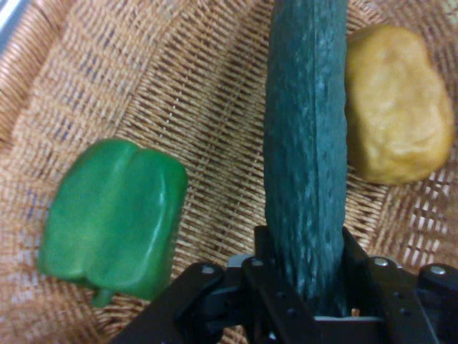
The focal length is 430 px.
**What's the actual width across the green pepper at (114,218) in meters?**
0.061 m

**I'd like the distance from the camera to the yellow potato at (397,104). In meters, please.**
0.227 m

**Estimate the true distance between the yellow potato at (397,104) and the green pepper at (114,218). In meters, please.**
0.154 m

